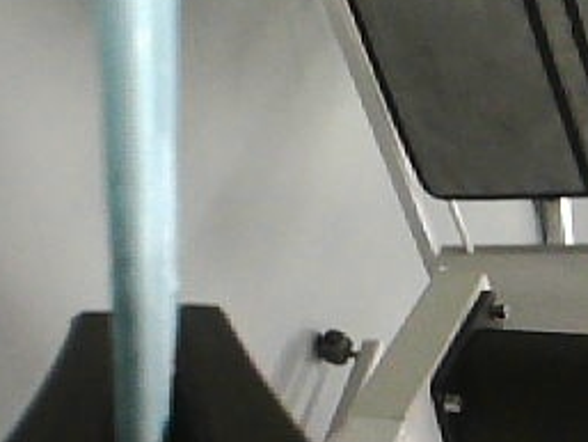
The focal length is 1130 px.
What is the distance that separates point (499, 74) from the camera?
3.934 feet

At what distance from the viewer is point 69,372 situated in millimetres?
99

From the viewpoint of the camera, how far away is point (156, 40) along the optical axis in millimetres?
92

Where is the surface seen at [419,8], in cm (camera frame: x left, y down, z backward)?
(-13.2, -22.3, -118.3)

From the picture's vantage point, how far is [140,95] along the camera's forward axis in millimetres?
94

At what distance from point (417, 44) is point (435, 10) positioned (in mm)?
46

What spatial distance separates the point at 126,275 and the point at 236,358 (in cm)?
1.3

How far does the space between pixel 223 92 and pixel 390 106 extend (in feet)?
1.847

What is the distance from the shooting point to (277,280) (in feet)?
6.233

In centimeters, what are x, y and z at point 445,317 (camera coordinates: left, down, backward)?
(-6.8, 4.3, -53.4)

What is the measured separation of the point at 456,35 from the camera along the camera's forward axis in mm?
1187

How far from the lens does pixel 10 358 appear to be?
4.303 feet

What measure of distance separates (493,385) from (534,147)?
0.730 metres

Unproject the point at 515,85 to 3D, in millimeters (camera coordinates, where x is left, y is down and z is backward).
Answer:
(-229, -142, -1200)

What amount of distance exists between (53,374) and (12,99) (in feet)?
4.206

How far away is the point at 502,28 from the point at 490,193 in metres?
0.214

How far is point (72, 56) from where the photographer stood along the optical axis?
144.2cm

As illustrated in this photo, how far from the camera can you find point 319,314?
2029 mm
